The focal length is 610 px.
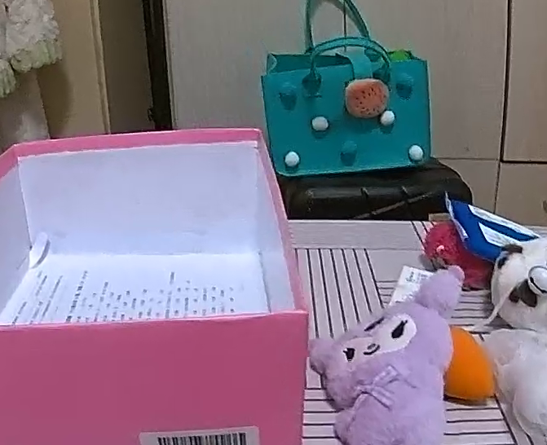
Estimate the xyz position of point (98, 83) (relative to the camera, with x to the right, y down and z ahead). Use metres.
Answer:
(-0.382, -0.318, 1.297)

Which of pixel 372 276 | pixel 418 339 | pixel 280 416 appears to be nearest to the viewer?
pixel 280 416

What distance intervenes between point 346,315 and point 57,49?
3.174 feet

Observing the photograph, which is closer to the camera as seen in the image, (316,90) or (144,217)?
(144,217)

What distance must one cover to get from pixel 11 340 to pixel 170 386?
0.211ft

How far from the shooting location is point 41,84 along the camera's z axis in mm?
1296

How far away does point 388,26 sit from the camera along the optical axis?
117.0 centimetres

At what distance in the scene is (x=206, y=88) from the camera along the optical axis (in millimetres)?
1200

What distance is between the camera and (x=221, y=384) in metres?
0.227

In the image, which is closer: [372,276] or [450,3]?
[372,276]

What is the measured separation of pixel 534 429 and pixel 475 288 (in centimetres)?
18.0

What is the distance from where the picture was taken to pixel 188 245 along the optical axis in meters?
0.505

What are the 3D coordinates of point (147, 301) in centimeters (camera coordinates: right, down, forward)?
(-9.2, 5.7, 44.0)

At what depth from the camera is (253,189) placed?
491 millimetres

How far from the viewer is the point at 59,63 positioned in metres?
1.280

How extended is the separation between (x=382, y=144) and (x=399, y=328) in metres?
0.803

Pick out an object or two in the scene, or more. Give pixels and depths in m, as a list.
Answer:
- orange sponge (467,366): 0.327 m
- open pink box (94,397): 0.225 m
- purple plush (388,381): 0.295 m

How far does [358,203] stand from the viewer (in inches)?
42.03
